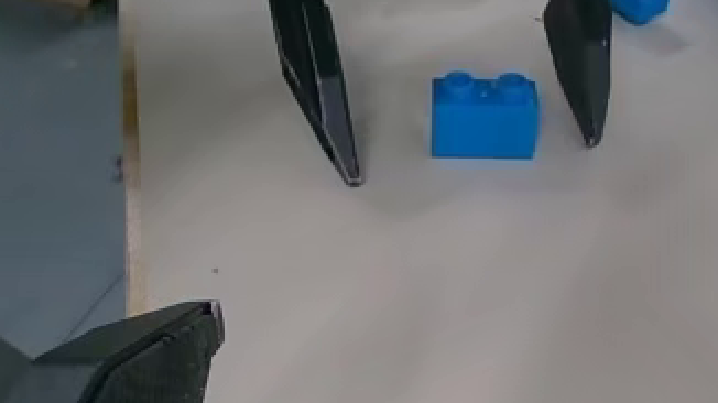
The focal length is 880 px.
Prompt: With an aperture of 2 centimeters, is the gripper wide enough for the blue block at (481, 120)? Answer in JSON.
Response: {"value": false}

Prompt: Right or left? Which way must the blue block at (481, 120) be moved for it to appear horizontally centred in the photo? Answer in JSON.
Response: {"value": "left"}

